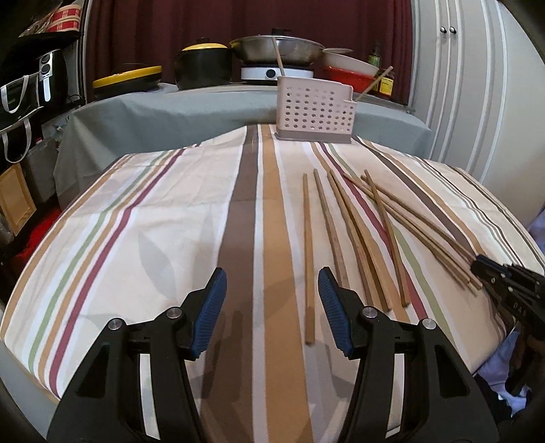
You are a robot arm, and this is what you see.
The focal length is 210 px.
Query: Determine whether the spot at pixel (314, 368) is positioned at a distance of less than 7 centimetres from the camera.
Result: no
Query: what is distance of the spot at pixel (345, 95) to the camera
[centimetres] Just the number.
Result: 42.3
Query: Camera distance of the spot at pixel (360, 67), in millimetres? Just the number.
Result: 532
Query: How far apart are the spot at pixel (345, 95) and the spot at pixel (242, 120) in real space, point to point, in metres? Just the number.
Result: 0.288
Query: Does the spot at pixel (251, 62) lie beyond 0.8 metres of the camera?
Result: no
